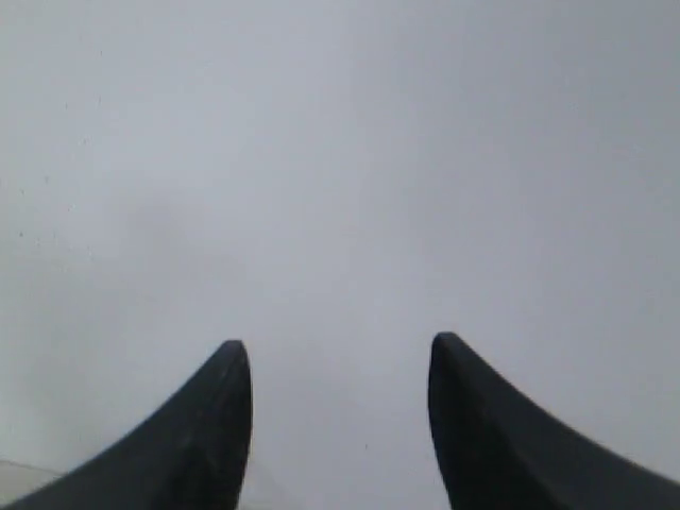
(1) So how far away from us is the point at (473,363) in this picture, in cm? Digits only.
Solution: 10.2
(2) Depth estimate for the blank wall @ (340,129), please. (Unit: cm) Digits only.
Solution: 47.1
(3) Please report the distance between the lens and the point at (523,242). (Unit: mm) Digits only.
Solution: 478
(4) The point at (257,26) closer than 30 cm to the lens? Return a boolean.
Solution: False
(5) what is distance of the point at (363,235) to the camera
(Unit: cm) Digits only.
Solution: 48.9
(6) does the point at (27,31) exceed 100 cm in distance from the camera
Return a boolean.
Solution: False
